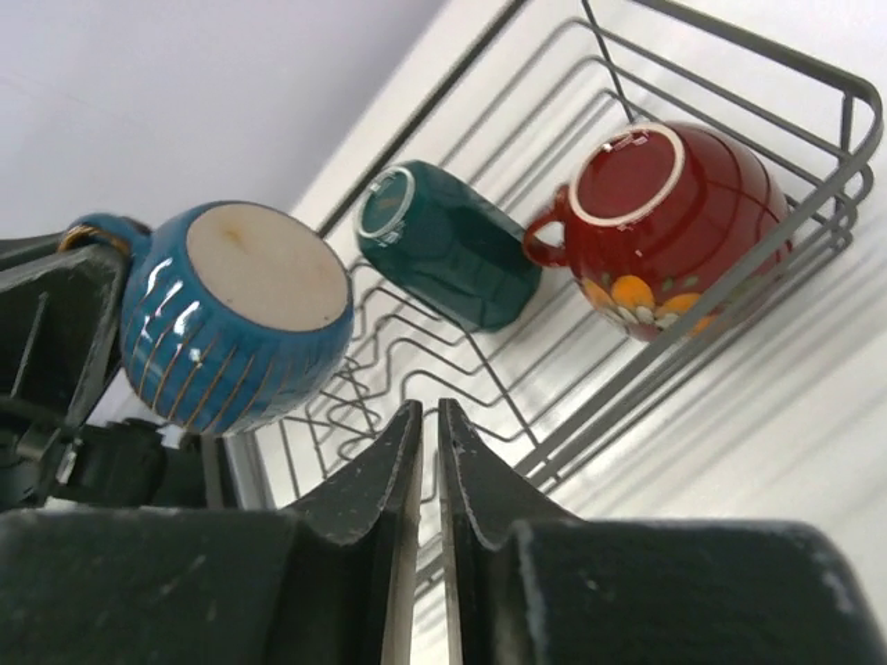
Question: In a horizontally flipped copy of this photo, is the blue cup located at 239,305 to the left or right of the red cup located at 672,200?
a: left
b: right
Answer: b

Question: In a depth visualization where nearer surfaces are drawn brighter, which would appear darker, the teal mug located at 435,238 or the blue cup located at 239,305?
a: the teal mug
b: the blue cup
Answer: a

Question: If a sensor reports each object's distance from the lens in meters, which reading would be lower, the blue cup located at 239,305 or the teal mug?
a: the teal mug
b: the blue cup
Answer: b

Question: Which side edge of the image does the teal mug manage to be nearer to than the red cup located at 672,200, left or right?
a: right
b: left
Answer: b

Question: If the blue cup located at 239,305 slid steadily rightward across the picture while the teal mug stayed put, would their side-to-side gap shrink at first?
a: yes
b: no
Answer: a

